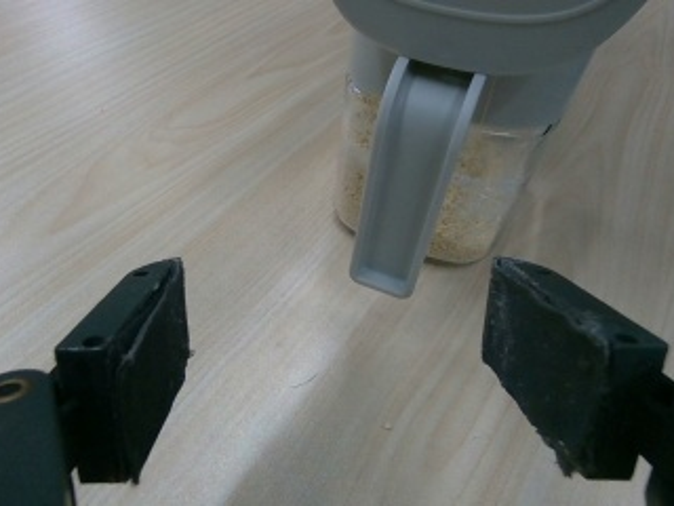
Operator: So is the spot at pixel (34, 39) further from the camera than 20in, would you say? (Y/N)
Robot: N
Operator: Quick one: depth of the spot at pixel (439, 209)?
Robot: The depth is 13.0cm.
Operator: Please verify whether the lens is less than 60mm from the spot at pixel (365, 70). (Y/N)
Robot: N
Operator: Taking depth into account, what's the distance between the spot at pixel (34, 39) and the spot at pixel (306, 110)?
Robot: Approximately 20.9cm.
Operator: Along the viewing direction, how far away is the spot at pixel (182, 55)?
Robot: About 29.8cm.
